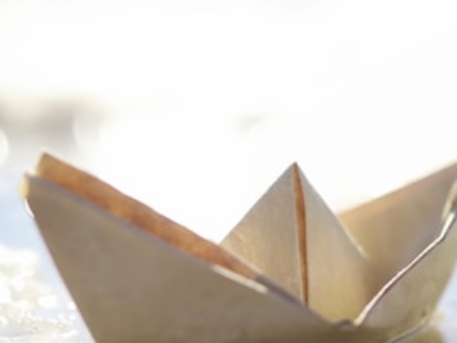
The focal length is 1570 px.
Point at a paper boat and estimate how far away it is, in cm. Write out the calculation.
Location: (255, 267)
Endpoints: (62, 270), (456, 260)
Apparent size = √((456 - 62)² + (270 - 260)²) = 394 px
Physical size ≈ 13.0 cm
Depth = focal length × physical size / apparent size = 1570 × 13.0 / 394 = 51.8 cm
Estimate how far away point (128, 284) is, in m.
0.51
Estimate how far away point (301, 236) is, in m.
0.52
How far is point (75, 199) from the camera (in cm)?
49.5
